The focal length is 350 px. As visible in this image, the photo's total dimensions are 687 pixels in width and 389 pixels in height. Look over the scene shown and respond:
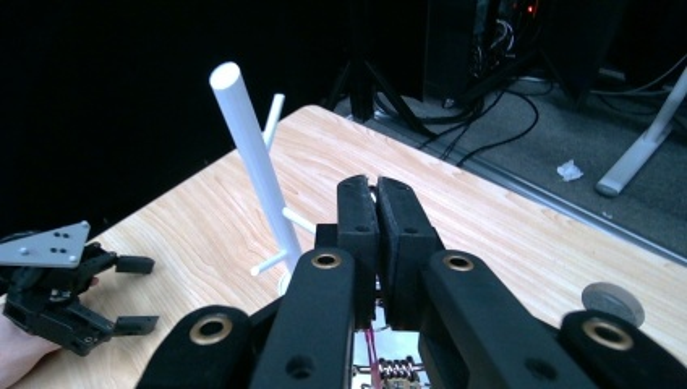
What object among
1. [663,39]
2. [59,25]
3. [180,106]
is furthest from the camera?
[663,39]

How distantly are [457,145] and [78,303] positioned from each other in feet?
4.527

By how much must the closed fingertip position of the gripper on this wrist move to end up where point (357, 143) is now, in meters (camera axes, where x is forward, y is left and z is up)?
(0.455, -0.014, 0.088)

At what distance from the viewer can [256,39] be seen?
1089mm

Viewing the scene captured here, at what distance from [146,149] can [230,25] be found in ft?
1.393

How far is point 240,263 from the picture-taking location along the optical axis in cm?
43.5

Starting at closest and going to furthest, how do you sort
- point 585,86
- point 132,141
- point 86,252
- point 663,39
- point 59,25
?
point 86,252, point 59,25, point 132,141, point 585,86, point 663,39

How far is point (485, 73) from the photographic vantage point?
5.185 ft

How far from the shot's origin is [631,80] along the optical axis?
5.210ft

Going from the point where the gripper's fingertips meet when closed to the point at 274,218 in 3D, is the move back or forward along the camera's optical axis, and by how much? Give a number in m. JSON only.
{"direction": "forward", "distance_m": 0.184}

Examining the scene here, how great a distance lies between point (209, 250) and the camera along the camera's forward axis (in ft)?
1.502

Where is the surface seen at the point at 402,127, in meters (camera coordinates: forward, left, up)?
(1.599, -0.271, 0.304)

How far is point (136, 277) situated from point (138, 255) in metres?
0.039

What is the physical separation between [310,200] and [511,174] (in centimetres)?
106.3

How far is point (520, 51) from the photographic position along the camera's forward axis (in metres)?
1.647

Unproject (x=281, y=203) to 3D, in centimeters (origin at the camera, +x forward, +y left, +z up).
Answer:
(29.0, 5.1, -0.8)

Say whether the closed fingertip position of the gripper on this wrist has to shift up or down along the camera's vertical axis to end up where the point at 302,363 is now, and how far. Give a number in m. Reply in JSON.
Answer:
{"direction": "down", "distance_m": 0.018}

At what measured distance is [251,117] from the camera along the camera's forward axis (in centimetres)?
23.3

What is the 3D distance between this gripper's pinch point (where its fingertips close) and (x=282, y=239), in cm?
21.5

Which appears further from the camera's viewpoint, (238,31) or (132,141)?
(238,31)

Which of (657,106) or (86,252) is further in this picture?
(657,106)

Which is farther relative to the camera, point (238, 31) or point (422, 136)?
point (422, 136)

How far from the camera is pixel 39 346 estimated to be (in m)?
0.339

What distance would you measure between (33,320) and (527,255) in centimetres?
47.8

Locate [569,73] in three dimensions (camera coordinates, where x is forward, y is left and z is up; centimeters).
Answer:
(135.9, -88.1, 46.9)

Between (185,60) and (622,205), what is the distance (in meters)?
1.423

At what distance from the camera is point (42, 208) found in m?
0.820
